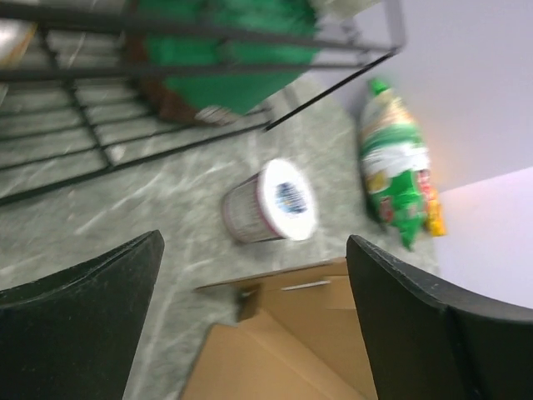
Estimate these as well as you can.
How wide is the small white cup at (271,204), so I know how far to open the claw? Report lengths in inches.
Around 3.5 inches, I'd say.
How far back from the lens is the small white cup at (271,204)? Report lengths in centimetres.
That's 25.9 centimetres.
